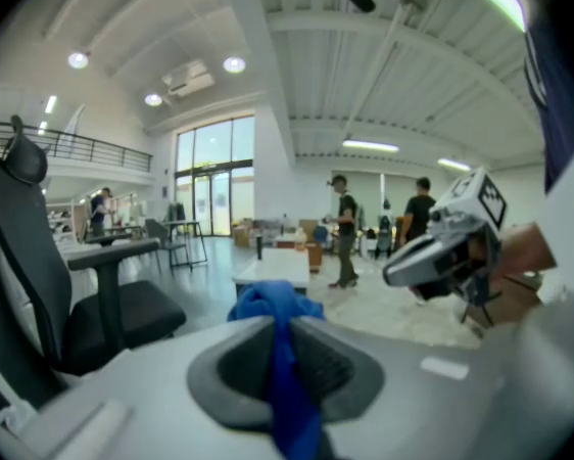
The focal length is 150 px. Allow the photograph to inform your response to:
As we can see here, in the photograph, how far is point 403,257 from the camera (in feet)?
0.55

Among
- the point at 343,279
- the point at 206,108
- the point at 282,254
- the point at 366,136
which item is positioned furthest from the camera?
the point at 206,108

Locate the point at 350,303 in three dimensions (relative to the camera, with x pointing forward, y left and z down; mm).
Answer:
(1758, -823, 916)

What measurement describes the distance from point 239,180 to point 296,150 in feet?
6.67

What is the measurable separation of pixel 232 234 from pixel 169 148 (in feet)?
13.54

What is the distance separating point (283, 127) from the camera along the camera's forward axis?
94.12 inches

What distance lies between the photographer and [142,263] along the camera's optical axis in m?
2.03

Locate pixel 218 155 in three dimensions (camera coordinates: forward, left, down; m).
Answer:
(4.777, 2.316, -2.577)

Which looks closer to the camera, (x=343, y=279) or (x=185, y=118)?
(x=343, y=279)

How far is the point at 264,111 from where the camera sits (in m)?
4.24

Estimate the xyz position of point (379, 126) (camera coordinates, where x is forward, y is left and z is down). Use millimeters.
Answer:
(2434, -1746, -1990)

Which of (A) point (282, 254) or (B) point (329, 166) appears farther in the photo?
(B) point (329, 166)

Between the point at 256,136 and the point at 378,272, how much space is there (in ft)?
15.89

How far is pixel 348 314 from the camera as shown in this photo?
5.025 ft

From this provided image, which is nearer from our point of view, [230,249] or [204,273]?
[204,273]

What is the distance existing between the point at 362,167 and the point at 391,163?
1032 millimetres

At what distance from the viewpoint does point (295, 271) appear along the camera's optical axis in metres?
0.83

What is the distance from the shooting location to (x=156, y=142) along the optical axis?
449.3 centimetres

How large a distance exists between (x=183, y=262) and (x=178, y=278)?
0.59 meters

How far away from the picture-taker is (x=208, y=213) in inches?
192.63

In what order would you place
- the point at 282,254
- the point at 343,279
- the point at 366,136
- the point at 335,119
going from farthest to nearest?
the point at 366,136, the point at 335,119, the point at 343,279, the point at 282,254

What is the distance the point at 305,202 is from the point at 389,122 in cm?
279.5

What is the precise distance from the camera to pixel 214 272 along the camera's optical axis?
6.273 ft
